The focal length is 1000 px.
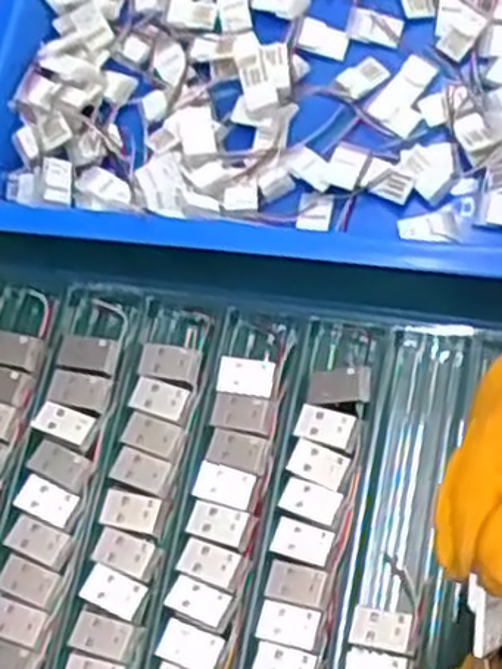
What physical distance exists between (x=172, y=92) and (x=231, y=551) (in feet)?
0.56

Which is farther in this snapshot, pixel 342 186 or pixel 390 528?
pixel 342 186

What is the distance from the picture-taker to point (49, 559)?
12.37 inches

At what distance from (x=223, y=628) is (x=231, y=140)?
0.572 ft

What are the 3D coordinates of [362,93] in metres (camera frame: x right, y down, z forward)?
(0.041, -0.087, 0.371)

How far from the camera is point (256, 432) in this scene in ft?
1.05

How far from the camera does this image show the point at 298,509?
0.31 meters

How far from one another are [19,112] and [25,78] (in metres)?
0.01

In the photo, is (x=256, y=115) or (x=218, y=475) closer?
(x=218, y=475)

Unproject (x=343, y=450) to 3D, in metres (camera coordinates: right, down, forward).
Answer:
(0.030, 0.037, 0.315)

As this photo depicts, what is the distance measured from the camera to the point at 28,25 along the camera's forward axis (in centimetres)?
39.6

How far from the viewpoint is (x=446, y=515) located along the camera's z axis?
0.646ft

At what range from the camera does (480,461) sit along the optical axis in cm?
19.6

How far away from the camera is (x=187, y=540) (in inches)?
12.17

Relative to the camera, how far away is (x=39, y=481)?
0.32 meters

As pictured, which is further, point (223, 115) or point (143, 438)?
point (223, 115)

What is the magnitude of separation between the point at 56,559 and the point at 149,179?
0.450 ft

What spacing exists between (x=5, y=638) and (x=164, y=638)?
0.05 metres

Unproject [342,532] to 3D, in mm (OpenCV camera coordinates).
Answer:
(28, 61, 304)

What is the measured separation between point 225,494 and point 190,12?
0.616 feet

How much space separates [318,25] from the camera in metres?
0.39
